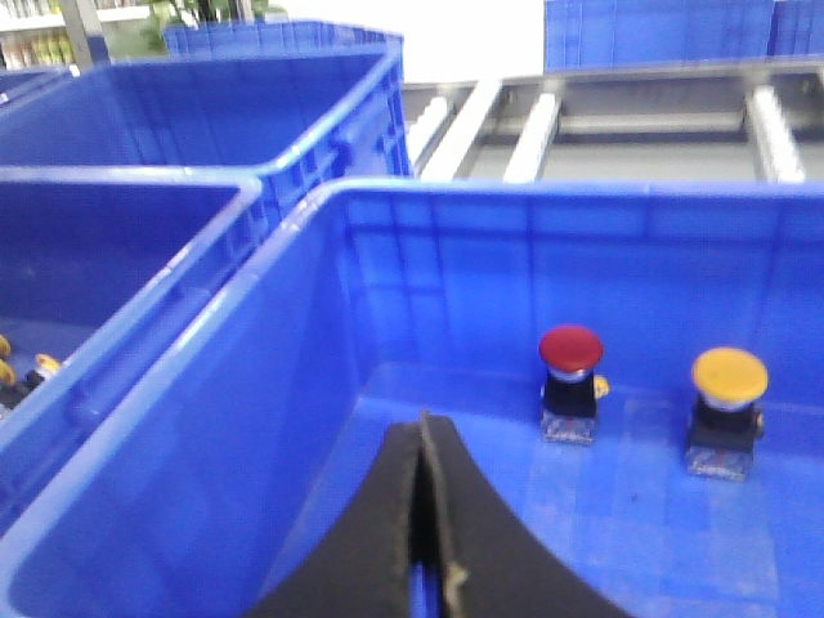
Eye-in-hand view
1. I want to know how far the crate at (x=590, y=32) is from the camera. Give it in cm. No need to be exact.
roughly 131 cm
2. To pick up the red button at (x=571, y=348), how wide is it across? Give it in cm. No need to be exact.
roughly 4 cm
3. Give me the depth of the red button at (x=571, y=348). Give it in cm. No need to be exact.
roughly 39 cm
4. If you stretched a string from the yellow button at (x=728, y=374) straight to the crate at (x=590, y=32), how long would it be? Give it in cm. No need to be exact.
roughly 113 cm
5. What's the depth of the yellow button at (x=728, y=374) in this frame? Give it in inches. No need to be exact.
roughly 14 in
